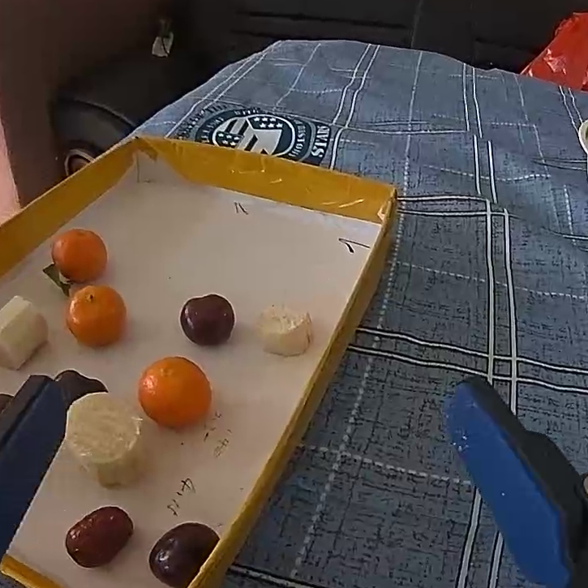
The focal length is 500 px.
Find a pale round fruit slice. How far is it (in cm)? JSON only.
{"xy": [285, 328], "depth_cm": 26.6}
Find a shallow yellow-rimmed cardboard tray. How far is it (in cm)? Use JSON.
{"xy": [186, 218], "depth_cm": 38.1}
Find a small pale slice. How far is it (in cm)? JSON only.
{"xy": [19, 328], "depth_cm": 25.3}
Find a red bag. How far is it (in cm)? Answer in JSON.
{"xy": [586, 53], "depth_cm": 92.3}
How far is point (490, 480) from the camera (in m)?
0.085
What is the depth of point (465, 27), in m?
1.346
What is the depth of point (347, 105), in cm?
57.0
